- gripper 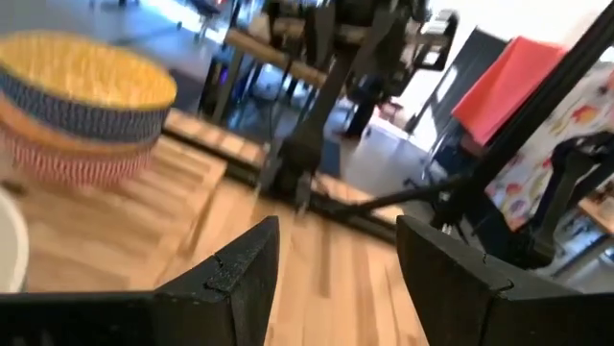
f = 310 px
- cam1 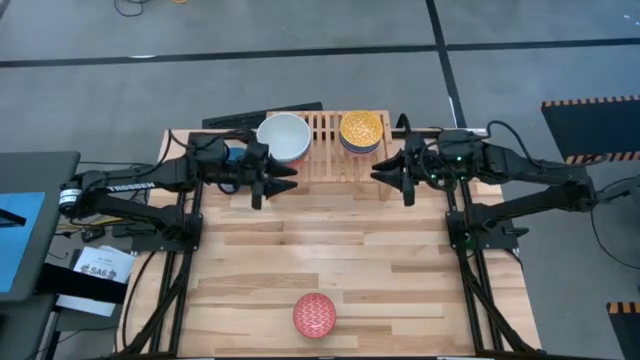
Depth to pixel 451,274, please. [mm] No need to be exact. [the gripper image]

71 millimetres

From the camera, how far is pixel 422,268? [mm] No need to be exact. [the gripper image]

85 millimetres

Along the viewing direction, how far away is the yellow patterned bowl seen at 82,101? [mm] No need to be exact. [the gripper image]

210 millimetres

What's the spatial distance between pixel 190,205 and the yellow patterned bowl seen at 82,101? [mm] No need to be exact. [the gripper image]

161 millimetres

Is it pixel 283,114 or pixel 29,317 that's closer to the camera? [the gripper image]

Pixel 29,317

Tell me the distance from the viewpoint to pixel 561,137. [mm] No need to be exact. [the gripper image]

2415 millimetres

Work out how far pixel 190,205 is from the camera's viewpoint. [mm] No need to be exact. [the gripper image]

346 millimetres

